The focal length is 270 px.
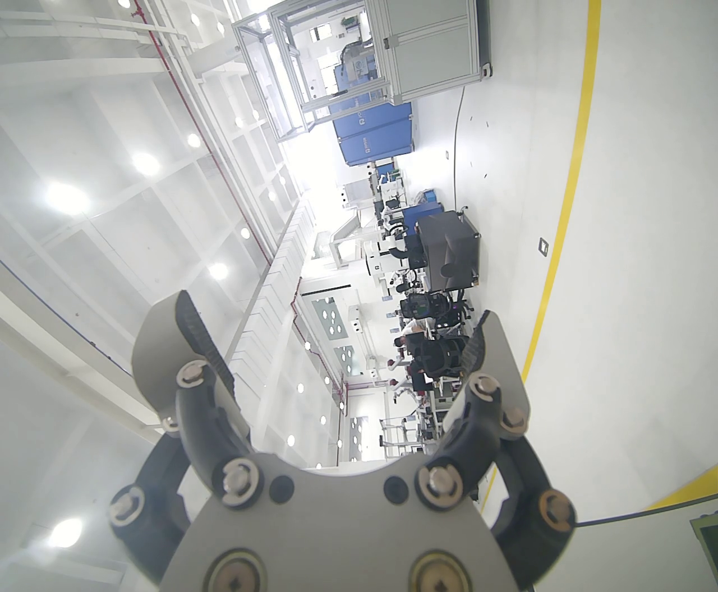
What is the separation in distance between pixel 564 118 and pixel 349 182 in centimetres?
736.6

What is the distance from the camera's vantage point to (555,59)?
3.976 feet

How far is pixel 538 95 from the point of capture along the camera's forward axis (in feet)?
4.680

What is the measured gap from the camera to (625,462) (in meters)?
1.194

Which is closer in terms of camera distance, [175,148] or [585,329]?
[585,329]

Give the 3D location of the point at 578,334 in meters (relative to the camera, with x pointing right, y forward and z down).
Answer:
(1.343, 1.472, 0.202)

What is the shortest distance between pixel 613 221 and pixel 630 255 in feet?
0.557

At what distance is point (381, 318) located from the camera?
7512mm

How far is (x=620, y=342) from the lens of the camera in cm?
115.8

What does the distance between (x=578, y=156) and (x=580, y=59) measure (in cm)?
42.2

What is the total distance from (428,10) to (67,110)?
4686 mm

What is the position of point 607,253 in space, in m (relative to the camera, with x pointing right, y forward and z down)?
(1.212, 1.163, -0.211)

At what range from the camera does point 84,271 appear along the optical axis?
3279 mm

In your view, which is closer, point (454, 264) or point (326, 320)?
point (454, 264)

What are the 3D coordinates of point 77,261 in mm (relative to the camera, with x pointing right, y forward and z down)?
(-3374, 3199, -475)

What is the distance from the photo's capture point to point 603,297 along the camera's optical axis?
48.65 inches

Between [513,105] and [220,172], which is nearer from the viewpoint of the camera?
[513,105]

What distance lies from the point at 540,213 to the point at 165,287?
4.956 metres

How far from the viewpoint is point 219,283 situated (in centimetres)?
544.9

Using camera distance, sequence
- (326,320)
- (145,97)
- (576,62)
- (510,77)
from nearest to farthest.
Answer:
(576,62) → (510,77) → (145,97) → (326,320)

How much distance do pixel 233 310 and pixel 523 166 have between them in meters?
5.525

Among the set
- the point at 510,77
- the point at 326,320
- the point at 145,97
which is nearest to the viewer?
the point at 510,77

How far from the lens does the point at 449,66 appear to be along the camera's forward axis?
6.074 feet
